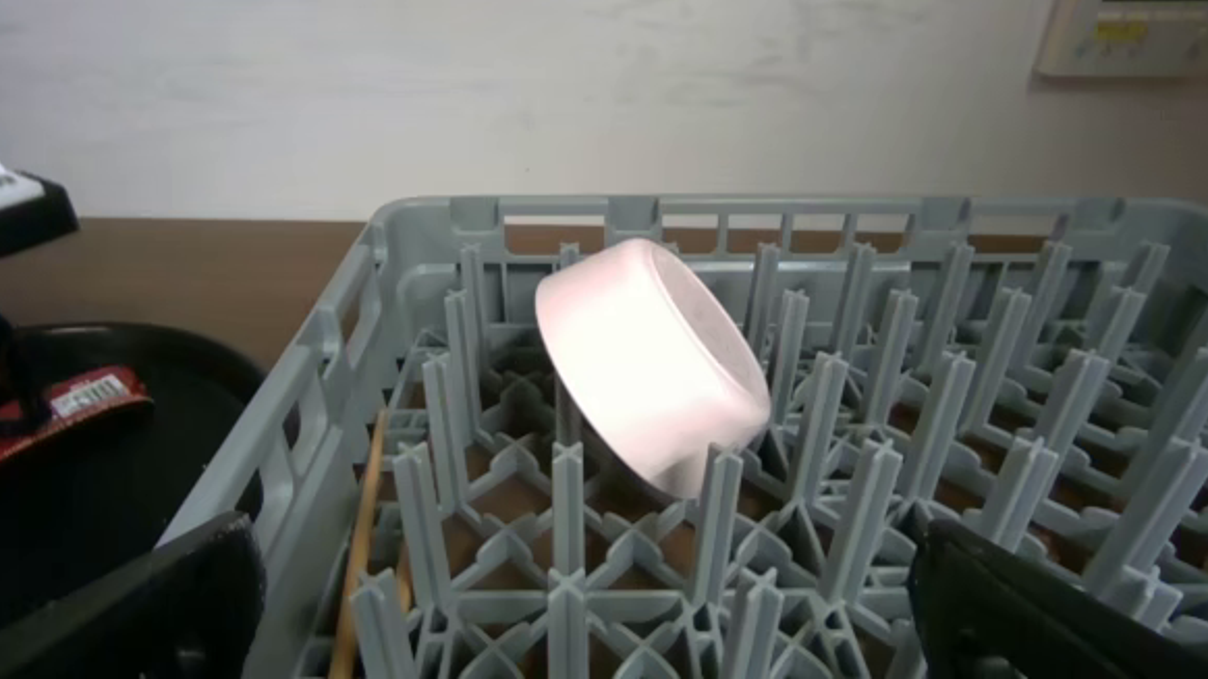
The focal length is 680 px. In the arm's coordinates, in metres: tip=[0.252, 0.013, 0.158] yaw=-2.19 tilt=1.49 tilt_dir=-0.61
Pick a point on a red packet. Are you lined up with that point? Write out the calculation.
Red packet: at (106, 389)
Where the gripper would land if lowered vertically: below the picture
Error right in the picture ≈ -0.282 m
Error up in the picture ≈ 0.250 m
Picture right, in the arm's axes = (cos(yaw), sin(yaw)) = (cos(-2.19), sin(-2.19)) = (-0.580, -0.814)
Picture up, in the arm's axes = (-sin(yaw), cos(yaw)) = (0.814, -0.580)
Move = error right × picture right + error up × picture up = -0.282 × (-0.580, -0.814) + 0.250 × (0.814, -0.580) = (0.367, 0.085) m
Target = tip + move = (0.252, 0.013) + (0.367, 0.085) = (0.619, 0.098) m
Length of the move = √(0.367² + 0.085²) = 0.377 m
Lined up (within 0.02 m)? 0.377 ≥ 0.02, so no
